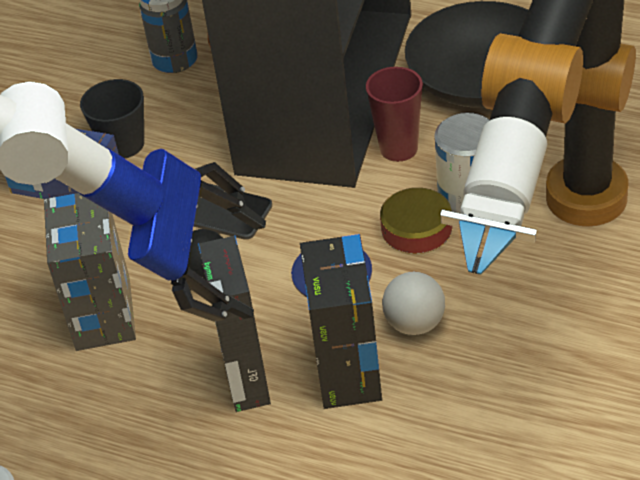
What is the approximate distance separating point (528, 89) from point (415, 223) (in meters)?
0.378

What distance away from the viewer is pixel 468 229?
1.388 metres

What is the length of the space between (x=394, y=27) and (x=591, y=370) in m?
0.644

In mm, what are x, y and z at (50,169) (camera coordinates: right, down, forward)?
(-214, -56, 1209)

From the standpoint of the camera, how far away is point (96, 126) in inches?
75.37

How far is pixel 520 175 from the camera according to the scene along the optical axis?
1388 millimetres

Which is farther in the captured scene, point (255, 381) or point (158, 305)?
point (158, 305)

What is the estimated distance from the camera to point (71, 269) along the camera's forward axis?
1646mm

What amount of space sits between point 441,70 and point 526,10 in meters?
0.138

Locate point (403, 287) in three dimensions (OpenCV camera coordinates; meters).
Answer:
(0.092, 0.052, 1.668)

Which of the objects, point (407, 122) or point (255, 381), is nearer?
point (255, 381)

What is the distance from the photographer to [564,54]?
4.725 feet

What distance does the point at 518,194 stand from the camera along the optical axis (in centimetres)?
138.4

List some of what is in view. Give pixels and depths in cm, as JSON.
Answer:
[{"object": "cup", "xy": [396, 111], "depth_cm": 183.8}]

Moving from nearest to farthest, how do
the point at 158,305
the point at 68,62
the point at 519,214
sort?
the point at 519,214
the point at 158,305
the point at 68,62

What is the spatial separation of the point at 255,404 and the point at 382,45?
62.2 cm

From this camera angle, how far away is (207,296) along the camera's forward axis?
135.4cm

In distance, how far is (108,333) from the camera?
172.7 centimetres
